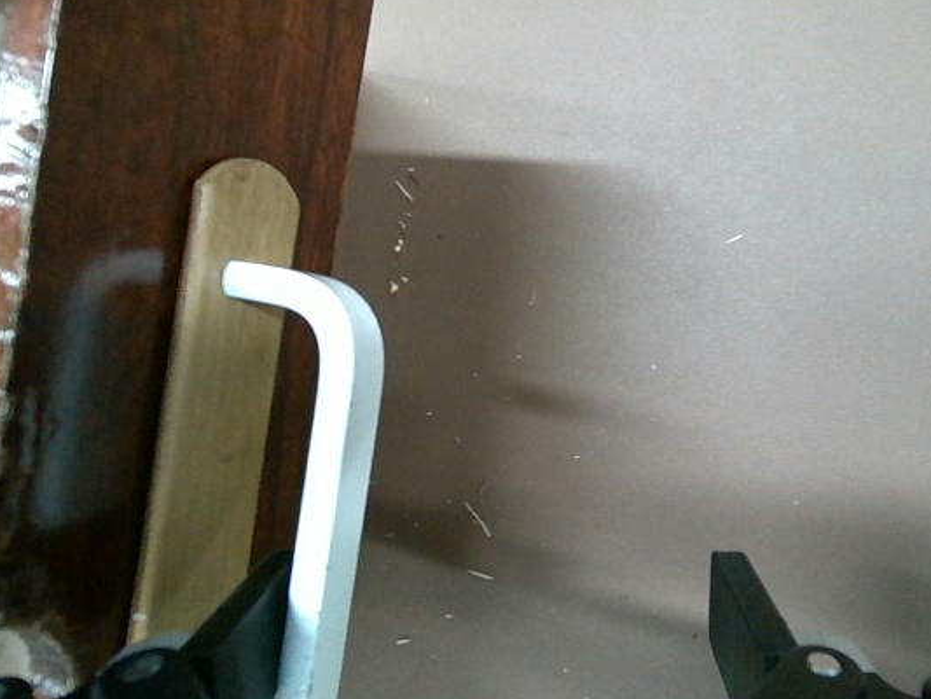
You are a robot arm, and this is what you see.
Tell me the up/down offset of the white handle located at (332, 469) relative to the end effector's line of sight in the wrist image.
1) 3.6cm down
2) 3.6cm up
2
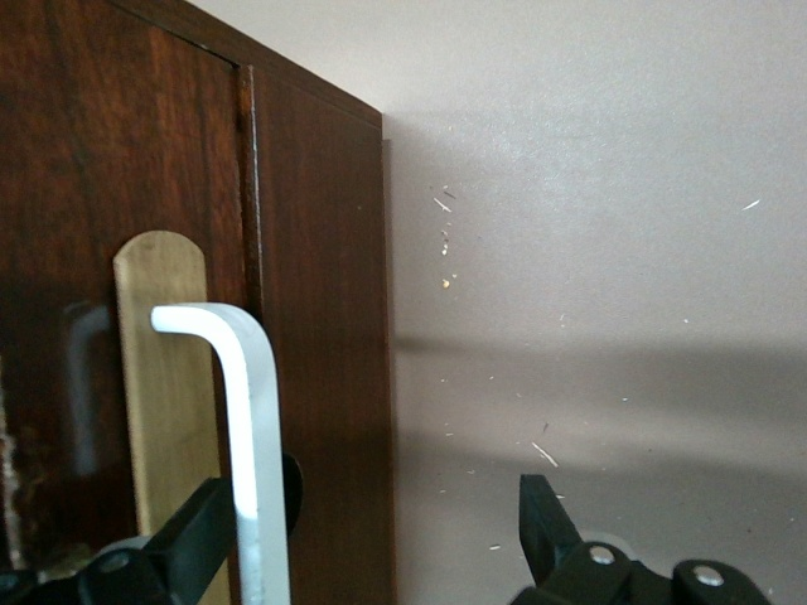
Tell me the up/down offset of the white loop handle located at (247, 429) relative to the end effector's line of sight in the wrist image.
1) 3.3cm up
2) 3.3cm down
1
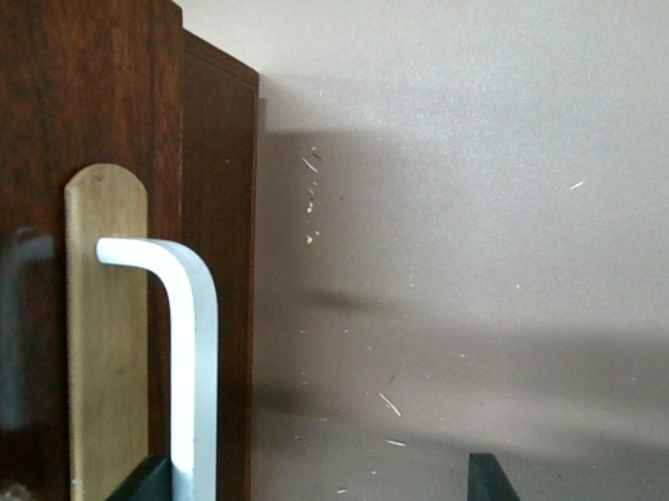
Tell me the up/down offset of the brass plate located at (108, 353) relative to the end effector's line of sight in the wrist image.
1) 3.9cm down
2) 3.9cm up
2
